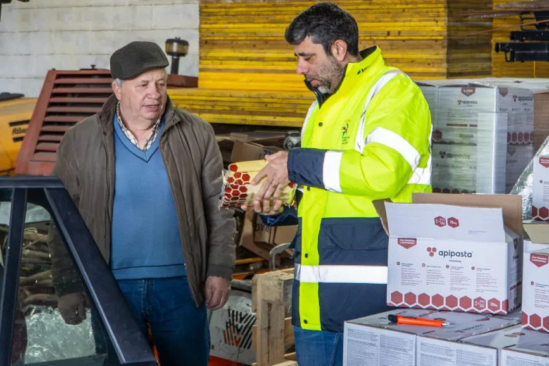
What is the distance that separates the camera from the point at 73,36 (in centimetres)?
1074

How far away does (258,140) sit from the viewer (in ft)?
21.1

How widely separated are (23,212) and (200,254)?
151 cm

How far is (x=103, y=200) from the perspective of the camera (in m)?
3.37

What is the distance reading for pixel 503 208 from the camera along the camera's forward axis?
9.52 ft

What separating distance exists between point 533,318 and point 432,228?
1.32 feet

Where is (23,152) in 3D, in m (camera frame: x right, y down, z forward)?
(-2.10, -0.26, 7.38)

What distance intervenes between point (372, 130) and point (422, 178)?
0.91 ft

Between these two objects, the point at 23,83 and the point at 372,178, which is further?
the point at 23,83

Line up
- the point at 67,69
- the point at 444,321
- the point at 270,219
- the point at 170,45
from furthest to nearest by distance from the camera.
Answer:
the point at 67,69
the point at 170,45
the point at 270,219
the point at 444,321

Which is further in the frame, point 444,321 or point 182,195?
point 182,195

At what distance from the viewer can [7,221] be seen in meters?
2.04

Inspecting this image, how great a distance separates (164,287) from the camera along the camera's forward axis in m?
3.43

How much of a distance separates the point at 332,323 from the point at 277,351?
1.45 meters

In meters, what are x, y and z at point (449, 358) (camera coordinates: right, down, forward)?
(0.50, 0.50, 2.56)

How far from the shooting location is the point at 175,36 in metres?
9.78

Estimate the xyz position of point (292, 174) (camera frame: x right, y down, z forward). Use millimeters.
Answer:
(60, -28, 2922)

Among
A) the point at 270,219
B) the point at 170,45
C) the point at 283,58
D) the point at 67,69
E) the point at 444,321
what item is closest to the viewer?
the point at 444,321

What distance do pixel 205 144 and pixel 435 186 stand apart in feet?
3.55

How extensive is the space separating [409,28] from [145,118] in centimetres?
311

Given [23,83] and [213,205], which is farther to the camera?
[23,83]

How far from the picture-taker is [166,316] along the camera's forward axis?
343 centimetres

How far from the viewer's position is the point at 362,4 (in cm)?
632
